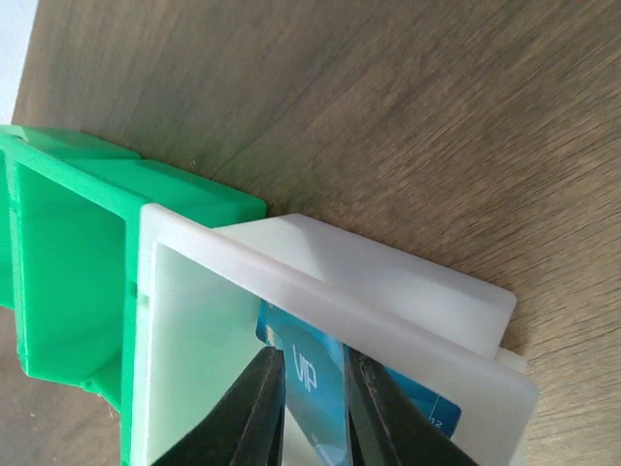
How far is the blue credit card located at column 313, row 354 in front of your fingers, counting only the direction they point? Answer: Close to 2.4 cm.
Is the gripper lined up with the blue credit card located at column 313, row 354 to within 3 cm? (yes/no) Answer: yes
